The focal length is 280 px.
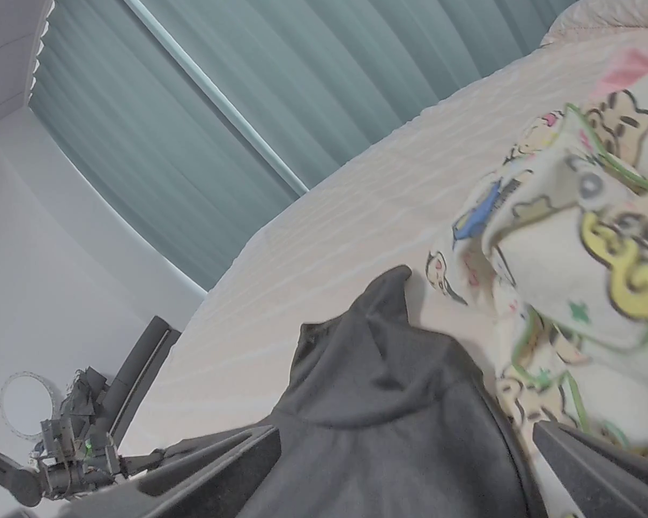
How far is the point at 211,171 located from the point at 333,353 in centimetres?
182.5

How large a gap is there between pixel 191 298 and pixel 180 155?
1.295 m

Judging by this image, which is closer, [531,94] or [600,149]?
[600,149]

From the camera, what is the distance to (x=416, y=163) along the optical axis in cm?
47.0

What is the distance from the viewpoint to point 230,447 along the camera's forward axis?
0.245 ft

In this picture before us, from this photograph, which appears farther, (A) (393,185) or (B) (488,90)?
(B) (488,90)

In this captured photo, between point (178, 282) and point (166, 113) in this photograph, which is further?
point (178, 282)

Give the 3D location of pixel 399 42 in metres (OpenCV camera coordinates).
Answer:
(0.265, -0.944, 1.016)

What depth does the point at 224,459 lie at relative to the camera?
0.216 ft

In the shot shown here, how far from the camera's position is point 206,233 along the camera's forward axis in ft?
6.966

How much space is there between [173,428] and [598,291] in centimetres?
61.9

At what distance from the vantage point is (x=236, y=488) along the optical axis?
0.211 feet

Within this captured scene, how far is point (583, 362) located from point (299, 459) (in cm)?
18.9

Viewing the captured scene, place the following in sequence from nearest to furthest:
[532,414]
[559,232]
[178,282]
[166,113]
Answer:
[559,232] < [532,414] < [166,113] < [178,282]

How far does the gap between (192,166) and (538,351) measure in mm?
2045

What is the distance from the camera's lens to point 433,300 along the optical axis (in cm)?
19.6

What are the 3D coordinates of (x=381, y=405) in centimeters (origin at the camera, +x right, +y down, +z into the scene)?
(3.0, 8.3, 14.2)

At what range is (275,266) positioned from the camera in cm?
65.6

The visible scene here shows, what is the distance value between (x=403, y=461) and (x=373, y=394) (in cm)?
4.6

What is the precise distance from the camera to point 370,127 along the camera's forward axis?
1.298 meters

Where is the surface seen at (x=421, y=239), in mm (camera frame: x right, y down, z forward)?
(98, -21, 272)

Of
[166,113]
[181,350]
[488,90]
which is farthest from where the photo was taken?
[166,113]

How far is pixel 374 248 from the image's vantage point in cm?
33.8
